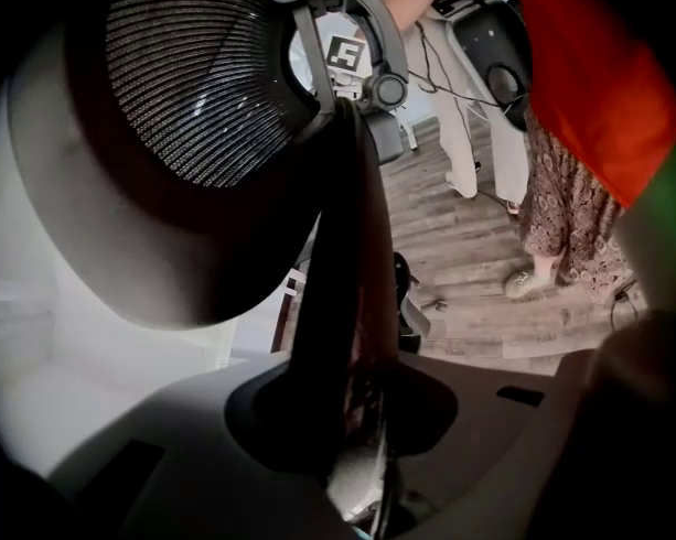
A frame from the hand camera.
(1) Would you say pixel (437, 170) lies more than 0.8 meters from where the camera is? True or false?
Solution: True
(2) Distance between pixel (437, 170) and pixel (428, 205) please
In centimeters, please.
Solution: 38.0
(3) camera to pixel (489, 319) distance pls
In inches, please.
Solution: 25.4
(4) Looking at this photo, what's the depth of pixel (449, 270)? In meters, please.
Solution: 0.869
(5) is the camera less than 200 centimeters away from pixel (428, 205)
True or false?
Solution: True
